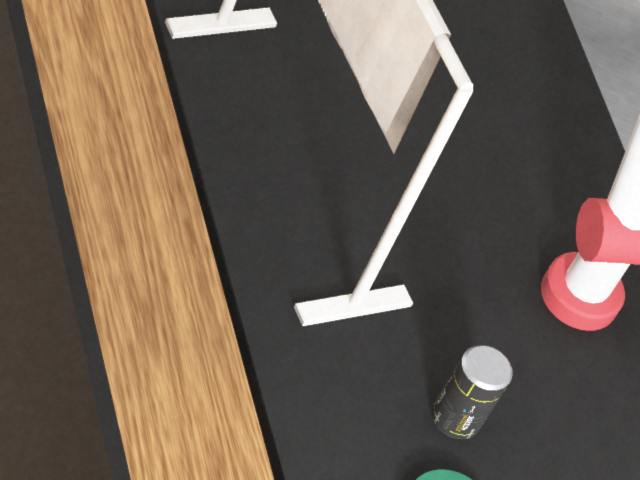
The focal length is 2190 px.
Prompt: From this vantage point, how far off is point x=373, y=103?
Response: About 8.8 ft from the camera.

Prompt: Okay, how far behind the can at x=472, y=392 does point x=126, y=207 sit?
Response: It's 4.4 ft farther away.

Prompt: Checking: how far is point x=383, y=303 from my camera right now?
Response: The depth is 9.3 ft.

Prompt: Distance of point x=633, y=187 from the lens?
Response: Somewhere near 9.1 ft.

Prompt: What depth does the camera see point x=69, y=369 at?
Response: 8.2 ft, roughly.

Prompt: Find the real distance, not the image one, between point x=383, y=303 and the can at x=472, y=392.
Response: 0.7 ft or so.

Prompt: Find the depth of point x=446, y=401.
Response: I'd say 8.9 ft.

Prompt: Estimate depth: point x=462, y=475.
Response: Close to 8.9 ft.

